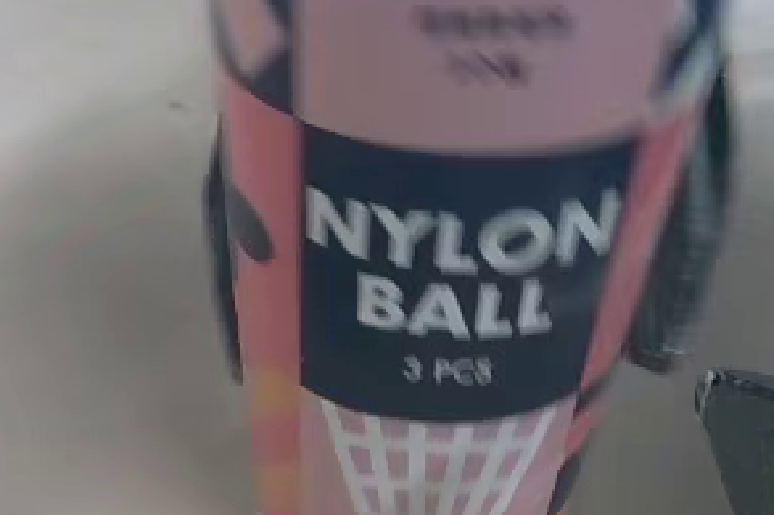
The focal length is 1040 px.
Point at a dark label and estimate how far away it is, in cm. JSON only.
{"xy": [453, 268], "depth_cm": 11.6}
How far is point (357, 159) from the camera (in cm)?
11.0
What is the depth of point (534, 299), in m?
0.120
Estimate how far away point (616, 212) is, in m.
0.115
